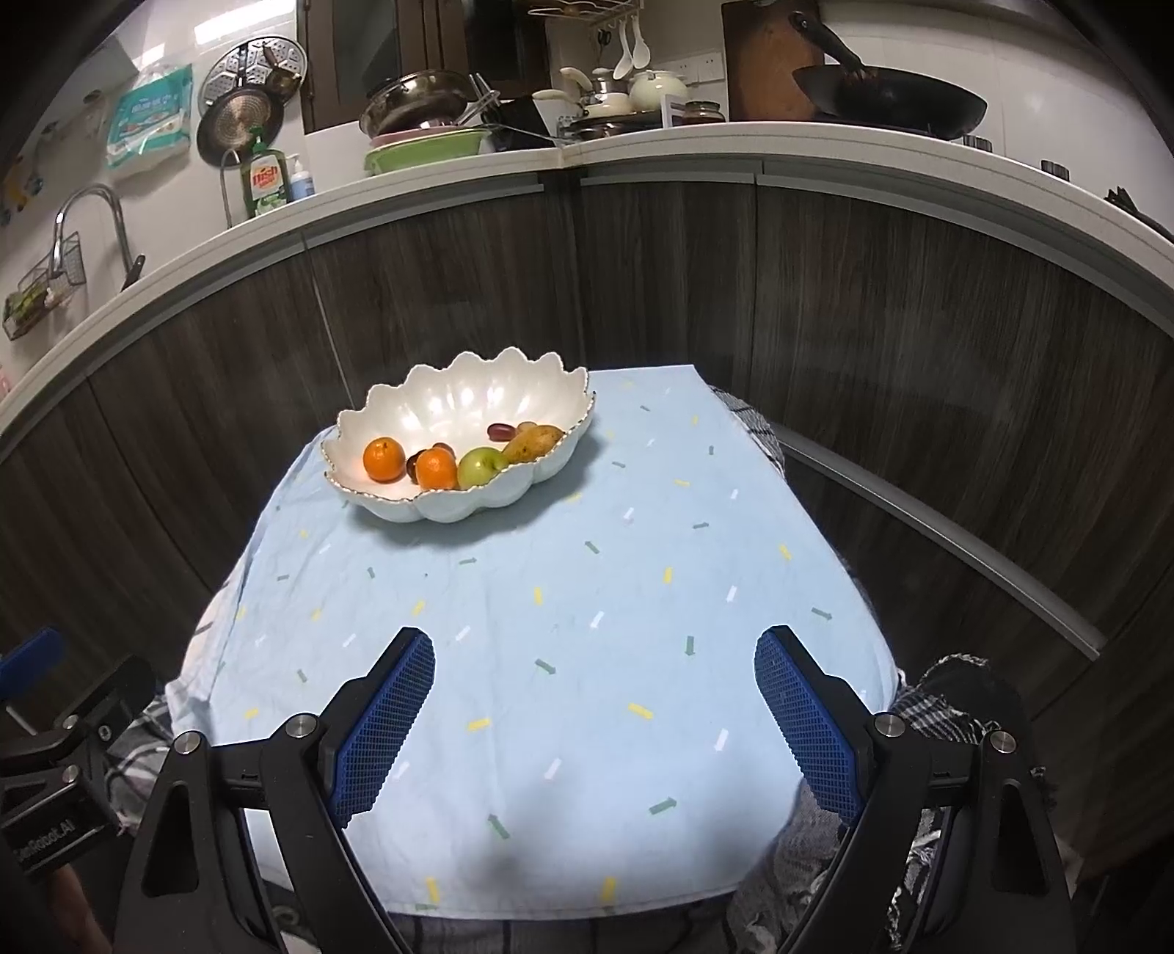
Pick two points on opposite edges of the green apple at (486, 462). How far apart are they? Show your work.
True size ≈ 4.5 cm
Opposite edges: (457, 477), (503, 454)
Size in the image = √((503 − 457)² + (477 − 454)²) = 51 px
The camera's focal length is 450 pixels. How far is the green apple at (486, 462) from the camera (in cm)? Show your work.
Depth = focal length × true size / size in the image = 450 × 4.5 / 51 = 39.7 cm
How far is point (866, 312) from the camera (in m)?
0.371
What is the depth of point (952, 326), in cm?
29.9
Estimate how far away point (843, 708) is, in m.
0.073
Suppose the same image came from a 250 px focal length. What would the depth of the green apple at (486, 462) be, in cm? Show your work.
Depth = focal length × true size / size in the image = 250 × 4.5 / 51 = 22.1 cm
